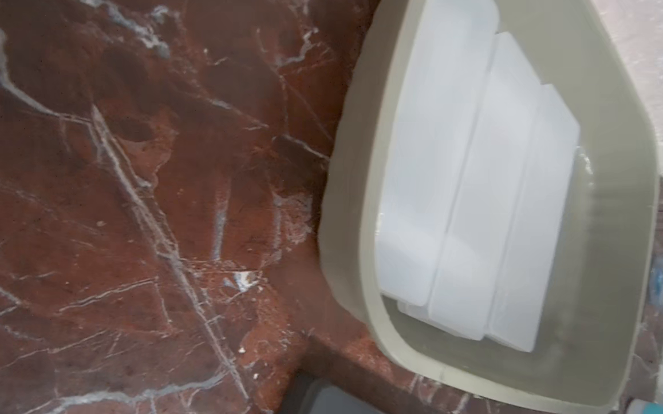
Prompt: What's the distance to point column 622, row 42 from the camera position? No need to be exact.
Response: Maybe 47 cm.

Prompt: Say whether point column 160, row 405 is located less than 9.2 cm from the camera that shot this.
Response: No.

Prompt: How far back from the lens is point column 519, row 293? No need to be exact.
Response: The depth is 29 cm.

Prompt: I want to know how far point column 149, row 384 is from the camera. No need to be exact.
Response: Looks like 16 cm.

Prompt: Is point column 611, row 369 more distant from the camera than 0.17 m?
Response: Yes.

